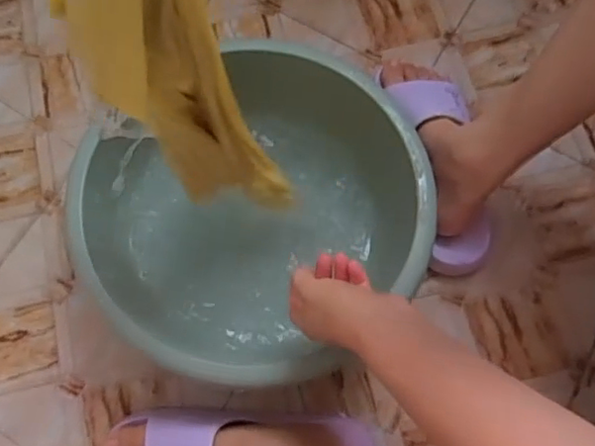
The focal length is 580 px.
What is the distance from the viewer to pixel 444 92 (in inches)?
26.56

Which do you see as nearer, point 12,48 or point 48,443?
point 48,443

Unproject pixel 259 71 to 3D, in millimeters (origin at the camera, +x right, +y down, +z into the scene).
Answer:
(-40, -160, 612)

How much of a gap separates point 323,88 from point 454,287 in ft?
0.857

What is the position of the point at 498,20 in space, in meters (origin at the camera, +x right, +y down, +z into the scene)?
(0.256, -0.260, 0.761)

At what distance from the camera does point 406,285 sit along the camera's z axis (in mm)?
544

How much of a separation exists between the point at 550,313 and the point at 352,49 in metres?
0.390

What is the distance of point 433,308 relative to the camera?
25.61 inches

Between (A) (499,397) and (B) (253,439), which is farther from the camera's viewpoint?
(B) (253,439)

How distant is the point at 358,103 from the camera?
0.621 metres

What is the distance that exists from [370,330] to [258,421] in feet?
0.779

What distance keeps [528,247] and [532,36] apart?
0.924ft

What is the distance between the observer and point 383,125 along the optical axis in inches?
24.70

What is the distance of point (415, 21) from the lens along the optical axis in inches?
29.83

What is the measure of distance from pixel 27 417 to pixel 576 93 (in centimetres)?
61.1

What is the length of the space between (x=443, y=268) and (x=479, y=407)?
12.70 inches

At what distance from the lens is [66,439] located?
59.1 centimetres

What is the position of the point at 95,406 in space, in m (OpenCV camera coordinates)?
(-0.213, 0.194, 0.603)

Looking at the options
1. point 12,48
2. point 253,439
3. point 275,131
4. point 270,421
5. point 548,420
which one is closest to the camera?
point 548,420

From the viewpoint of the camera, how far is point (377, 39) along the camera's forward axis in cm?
75.4

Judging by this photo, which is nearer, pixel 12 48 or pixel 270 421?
pixel 270 421

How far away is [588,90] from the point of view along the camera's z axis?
0.502m

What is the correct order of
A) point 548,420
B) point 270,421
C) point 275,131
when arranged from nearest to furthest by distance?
point 548,420, point 270,421, point 275,131
